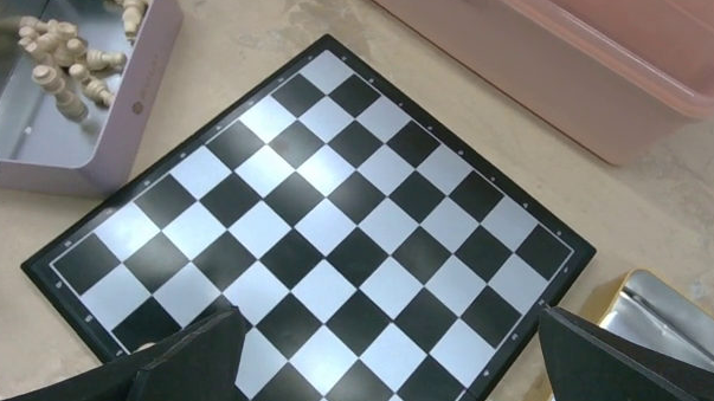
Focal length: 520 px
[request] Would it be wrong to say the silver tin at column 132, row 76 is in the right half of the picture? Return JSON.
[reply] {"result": "yes"}
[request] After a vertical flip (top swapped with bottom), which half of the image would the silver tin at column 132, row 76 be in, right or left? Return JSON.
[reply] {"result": "left"}
